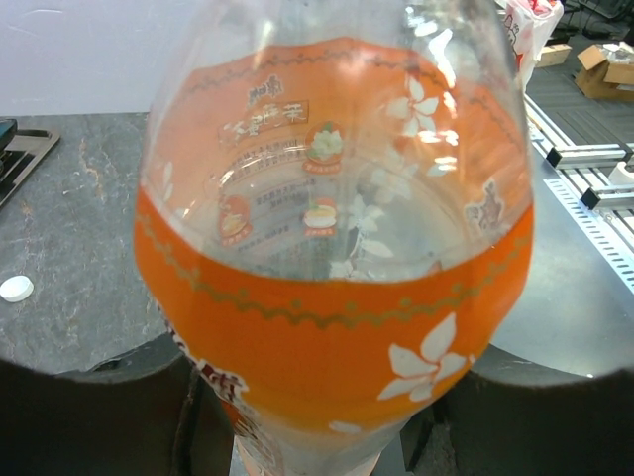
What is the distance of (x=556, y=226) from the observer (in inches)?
23.77

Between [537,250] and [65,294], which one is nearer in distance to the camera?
[65,294]

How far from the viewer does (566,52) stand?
2.715 m

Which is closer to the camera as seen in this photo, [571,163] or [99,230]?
[99,230]

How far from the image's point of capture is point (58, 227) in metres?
0.551

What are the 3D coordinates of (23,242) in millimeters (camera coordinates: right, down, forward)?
(-413, 4, 530)

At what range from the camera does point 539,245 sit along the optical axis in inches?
22.62

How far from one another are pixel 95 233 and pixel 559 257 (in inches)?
26.32

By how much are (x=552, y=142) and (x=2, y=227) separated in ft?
3.109

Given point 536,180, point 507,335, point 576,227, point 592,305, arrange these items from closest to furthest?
point 507,335 < point 592,305 < point 576,227 < point 536,180

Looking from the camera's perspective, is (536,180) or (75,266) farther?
(536,180)

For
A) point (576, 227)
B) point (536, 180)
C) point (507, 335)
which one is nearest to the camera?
point (507, 335)

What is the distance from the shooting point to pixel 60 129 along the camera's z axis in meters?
0.709

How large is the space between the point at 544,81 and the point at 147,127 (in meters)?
2.695

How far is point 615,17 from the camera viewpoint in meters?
3.361

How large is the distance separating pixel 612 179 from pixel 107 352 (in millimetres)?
834

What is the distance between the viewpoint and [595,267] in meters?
0.553

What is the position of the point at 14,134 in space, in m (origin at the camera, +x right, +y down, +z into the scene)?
(-0.530, -0.181, 0.660)

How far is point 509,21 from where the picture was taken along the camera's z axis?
0.775 meters

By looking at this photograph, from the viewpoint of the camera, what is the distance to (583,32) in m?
3.110

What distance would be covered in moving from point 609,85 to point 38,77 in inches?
115.74

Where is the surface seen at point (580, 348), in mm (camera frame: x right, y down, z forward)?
(311, 131, 464)

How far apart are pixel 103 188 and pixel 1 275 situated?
0.601 feet
